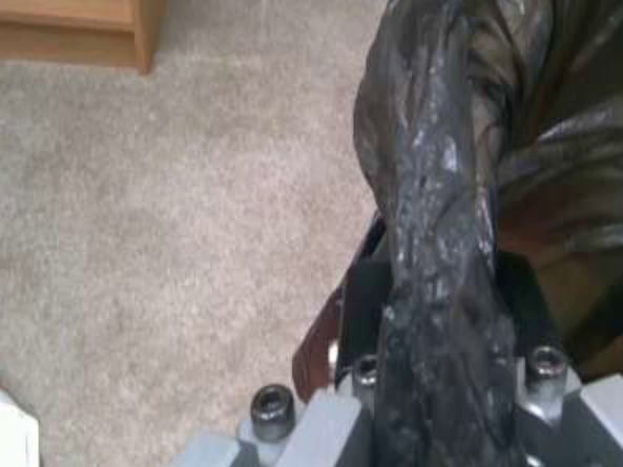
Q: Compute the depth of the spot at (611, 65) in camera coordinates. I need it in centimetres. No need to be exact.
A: 16 centimetres
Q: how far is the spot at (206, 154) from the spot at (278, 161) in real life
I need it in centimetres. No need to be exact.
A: 11 centimetres
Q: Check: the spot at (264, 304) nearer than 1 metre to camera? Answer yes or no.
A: yes
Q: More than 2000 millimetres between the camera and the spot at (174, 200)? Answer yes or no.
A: no
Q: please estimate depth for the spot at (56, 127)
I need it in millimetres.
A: 853 millimetres
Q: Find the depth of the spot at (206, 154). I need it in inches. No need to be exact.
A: 33 inches
